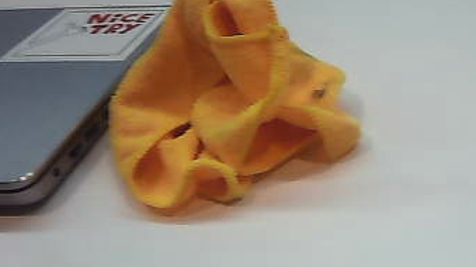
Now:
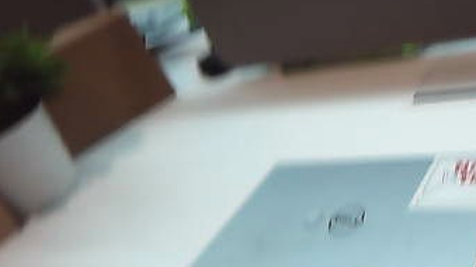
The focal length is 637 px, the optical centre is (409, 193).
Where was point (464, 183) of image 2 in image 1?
[94, 34]
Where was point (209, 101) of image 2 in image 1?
out of view
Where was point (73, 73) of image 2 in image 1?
out of view
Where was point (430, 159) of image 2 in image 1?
[56, 10]
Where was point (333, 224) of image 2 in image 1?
out of view
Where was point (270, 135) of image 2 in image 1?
out of view
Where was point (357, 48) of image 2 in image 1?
out of view
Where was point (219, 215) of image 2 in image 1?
out of view
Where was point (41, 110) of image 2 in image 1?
out of view
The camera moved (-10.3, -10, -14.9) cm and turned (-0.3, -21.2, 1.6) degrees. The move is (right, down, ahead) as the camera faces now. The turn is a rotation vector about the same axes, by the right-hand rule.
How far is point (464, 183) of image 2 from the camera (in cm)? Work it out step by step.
Match in image 1: (94, 34)
Lens distortion: small
Without the rotation = (94, 34) rotated by (0.3, 21.2, -1.6) degrees = (348, 52)
Disparity in y = 52 - 183 = -131 px
Pixels from centre = 52 - 193 = -141 px
Depth = (focal length × move down - pixels from centre × move ahead) / disparity = (637 × (-10) - (-141) × (-14.9)) / (-131) = (-6370 - 2100.9) / (-131) = -8470.9 / (-131) = 64.7 cm
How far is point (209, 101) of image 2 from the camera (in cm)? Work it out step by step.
Match in image 1: out of view, so can't triangulate
Estimated depth ≈ 111.1 cm
